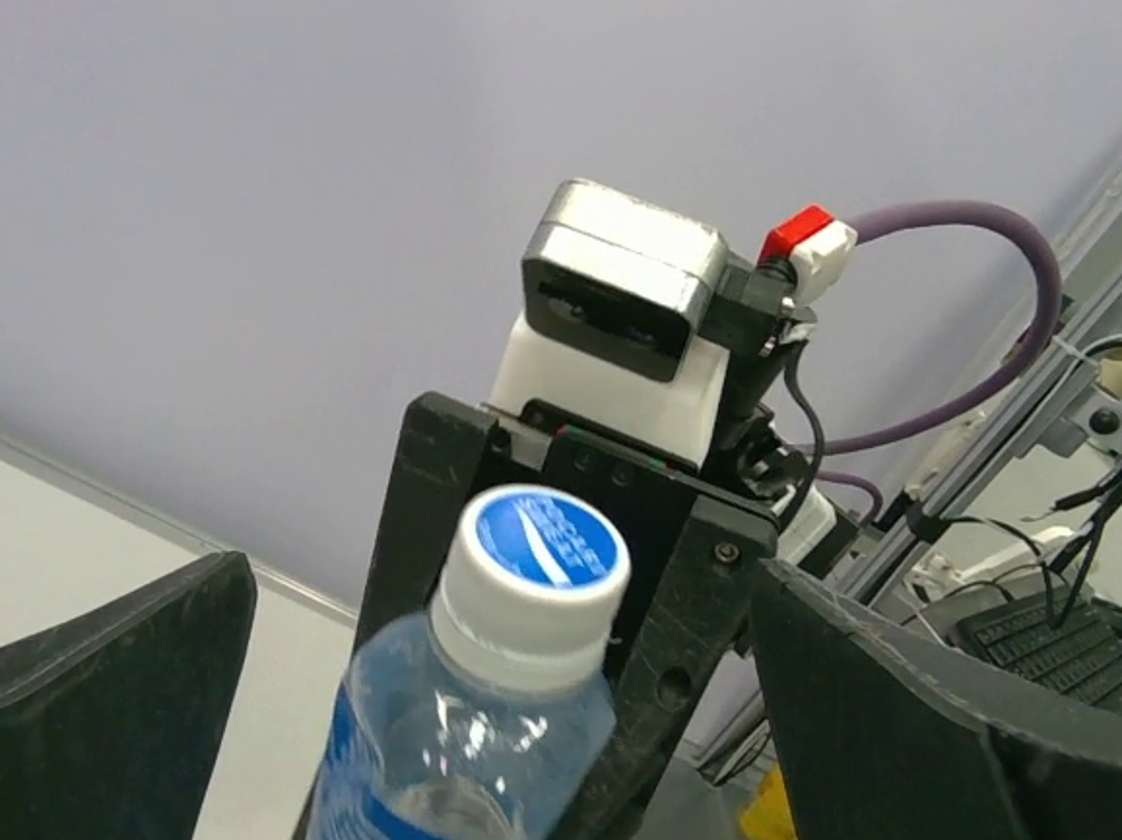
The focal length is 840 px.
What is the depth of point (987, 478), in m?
0.78
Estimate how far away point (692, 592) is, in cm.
19.9
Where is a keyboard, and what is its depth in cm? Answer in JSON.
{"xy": [1078, 660], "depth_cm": 75.3}
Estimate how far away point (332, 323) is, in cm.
84.7
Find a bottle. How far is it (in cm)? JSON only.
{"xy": [472, 716], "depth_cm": 13.9}
